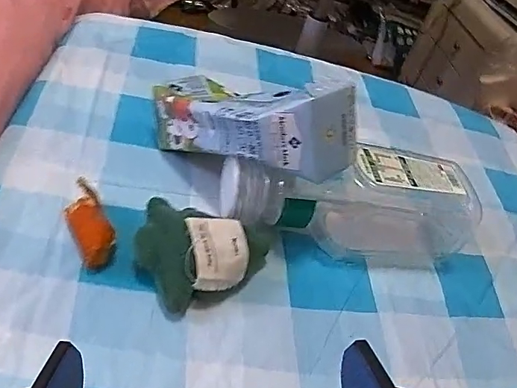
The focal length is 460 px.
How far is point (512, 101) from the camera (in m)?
0.915
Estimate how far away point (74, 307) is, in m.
0.215
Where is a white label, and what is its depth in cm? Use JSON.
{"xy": [218, 239], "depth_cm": 23.1}
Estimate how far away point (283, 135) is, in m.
0.213
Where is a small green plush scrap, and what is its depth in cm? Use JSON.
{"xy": [160, 242], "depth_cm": 22.3}
